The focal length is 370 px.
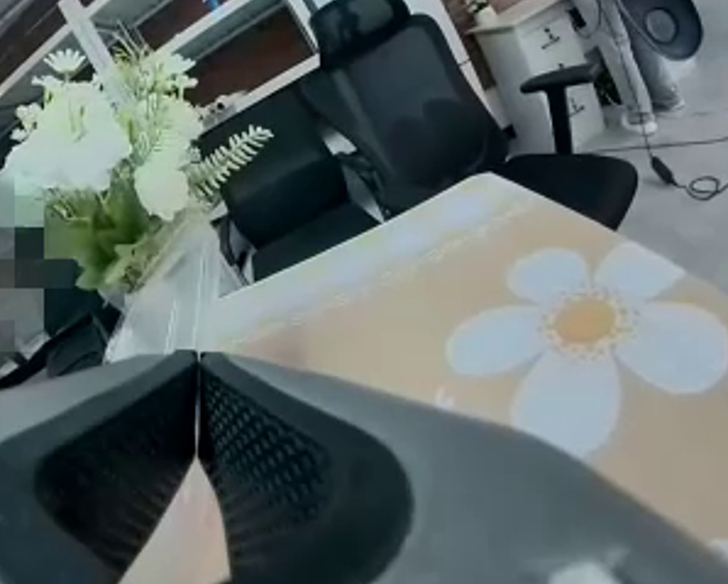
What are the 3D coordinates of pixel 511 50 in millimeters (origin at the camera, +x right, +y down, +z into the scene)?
(862, -1148, 1744)

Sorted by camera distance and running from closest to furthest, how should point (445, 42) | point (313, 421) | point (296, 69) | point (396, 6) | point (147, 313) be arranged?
point (313, 421) < point (147, 313) < point (396, 6) < point (445, 42) < point (296, 69)

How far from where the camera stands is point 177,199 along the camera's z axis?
0.216 metres

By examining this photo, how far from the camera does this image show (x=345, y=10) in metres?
0.963

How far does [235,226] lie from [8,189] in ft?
4.290

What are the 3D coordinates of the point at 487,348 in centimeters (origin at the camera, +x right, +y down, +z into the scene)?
(8.6, 4.0, 28.4)

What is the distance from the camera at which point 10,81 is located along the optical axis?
1146 millimetres

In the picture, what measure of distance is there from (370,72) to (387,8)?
0.215m

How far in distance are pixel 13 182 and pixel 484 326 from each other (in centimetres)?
36.3

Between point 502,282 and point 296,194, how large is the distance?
120.9 centimetres

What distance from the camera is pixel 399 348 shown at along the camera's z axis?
0.316m

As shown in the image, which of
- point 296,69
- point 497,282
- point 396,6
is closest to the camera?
point 497,282

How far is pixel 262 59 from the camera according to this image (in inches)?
74.46

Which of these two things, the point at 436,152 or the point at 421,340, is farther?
the point at 436,152

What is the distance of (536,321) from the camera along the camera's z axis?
284 mm

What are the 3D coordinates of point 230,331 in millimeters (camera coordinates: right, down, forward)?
(-149, 51, 424)

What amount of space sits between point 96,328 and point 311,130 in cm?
115.9

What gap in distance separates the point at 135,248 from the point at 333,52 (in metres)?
1.051

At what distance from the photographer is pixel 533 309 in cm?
29.3

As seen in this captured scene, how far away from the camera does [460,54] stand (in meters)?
1.555

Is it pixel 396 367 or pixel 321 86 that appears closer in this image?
pixel 396 367

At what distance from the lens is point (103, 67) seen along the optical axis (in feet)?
4.060

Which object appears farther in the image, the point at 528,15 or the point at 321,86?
the point at 528,15
